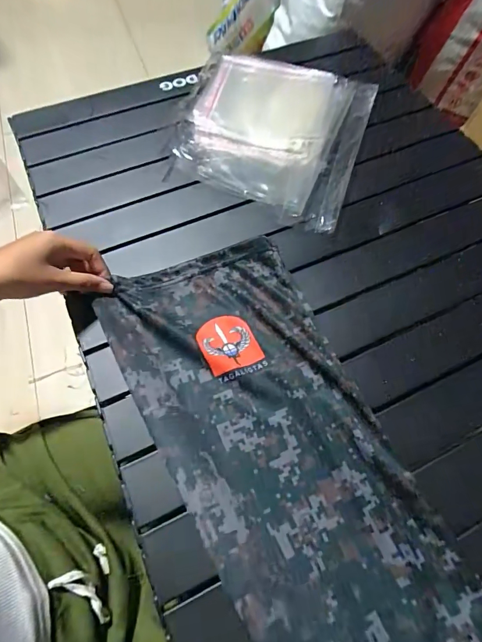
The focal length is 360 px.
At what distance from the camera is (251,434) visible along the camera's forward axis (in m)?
0.34

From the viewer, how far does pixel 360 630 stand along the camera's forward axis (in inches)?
10.76

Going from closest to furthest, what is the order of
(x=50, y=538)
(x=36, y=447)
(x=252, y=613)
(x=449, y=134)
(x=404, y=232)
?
(x=252, y=613)
(x=50, y=538)
(x=36, y=447)
(x=404, y=232)
(x=449, y=134)

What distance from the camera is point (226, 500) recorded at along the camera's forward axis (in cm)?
27.4

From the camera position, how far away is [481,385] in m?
0.37

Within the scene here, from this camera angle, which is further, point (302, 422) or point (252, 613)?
point (302, 422)

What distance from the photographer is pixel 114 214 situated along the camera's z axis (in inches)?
17.82

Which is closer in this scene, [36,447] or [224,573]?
[224,573]

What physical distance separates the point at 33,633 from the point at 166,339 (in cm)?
25.0

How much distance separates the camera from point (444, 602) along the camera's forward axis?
28.5 cm

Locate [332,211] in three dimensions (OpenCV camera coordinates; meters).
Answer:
(0.114, -0.137, 0.451)

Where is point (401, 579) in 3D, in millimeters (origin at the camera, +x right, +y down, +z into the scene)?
(129, 208, 291)

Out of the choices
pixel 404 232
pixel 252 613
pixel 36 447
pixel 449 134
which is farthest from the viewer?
pixel 449 134

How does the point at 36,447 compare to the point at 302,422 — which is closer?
the point at 302,422

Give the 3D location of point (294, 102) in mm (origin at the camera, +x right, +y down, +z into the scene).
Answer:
(76, -308, 510)

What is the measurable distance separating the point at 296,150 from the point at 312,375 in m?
0.32

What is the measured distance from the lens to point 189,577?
29.2 cm

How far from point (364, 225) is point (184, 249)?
0.742ft

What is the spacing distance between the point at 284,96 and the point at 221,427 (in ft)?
1.54

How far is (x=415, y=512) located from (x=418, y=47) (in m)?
0.86

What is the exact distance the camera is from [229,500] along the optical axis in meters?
0.28

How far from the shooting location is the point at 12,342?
870 millimetres

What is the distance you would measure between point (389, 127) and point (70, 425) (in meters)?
0.59
